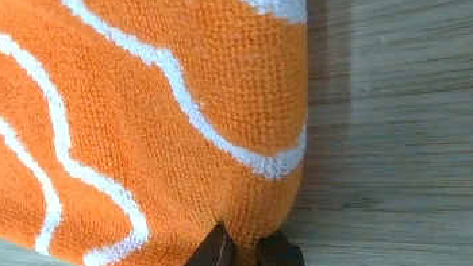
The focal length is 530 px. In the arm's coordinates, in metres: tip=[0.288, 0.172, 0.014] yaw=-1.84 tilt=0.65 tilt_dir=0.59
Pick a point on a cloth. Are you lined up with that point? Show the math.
Cloth: at (62, 37)
Spot straight below the gripper: (254, 233)
Error right in the picture ≈ -0.050 m
Error up in the picture ≈ 0.054 m
Picture right, in the arm's axes = (cos(yaw), sin(yaw)) = (cos(-1.84), sin(-1.84)) = (-0.266, -0.964)
Picture up, in the arm's axes = (-sin(yaw), cos(yaw)) = (0.964, -0.266)
Move = error right × picture right + error up × picture up = -0.050 × (-0.266, -0.964) + 0.054 × (0.964, -0.266) = (0.065, 0.034) m
New position = tip + move = (0.288, 0.172) + (0.065, 0.034) = (0.353, 0.206) m
Length of the move = √(0.065² + 0.034²) = 0.073 m
Lined up (within 0.02 m)? 0.073 ≥ 0.02, so no
